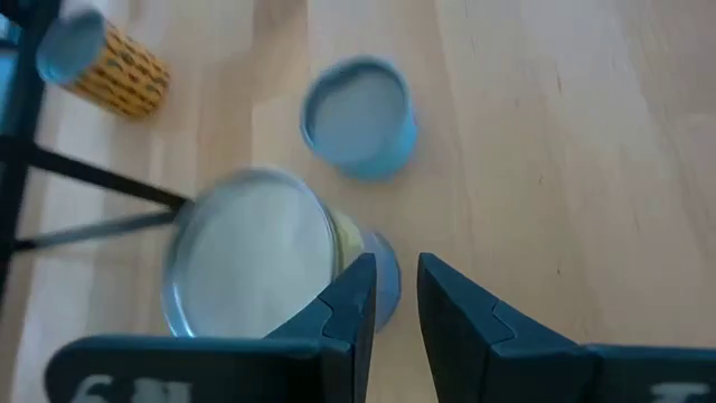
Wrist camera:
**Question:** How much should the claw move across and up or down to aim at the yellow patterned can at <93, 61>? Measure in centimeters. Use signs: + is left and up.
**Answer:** +20.0, +6.5

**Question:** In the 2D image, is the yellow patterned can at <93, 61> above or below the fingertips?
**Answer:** above

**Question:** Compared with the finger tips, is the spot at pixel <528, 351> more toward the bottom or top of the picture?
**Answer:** bottom

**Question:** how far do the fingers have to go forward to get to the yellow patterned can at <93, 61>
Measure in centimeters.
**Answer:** 17.6

